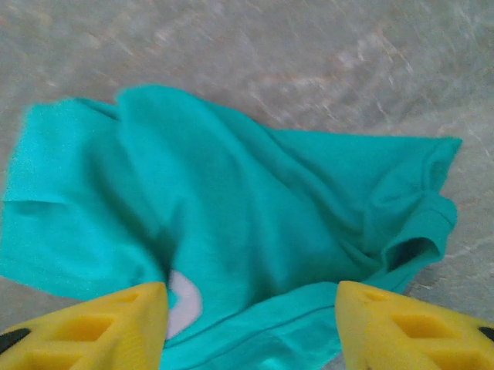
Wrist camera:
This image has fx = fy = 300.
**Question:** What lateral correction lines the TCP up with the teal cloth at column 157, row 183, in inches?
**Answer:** left 1.9

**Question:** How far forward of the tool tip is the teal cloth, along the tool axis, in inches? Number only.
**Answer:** 2.8

